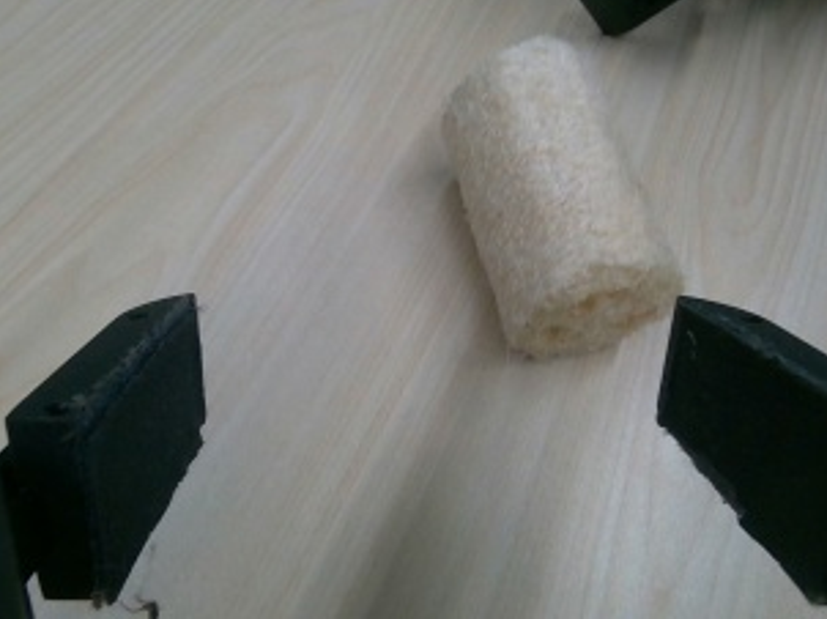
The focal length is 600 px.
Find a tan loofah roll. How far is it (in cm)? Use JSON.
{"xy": [570, 245], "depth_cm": 14.1}
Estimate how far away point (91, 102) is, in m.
0.224
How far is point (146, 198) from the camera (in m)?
0.202
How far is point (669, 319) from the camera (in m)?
0.185
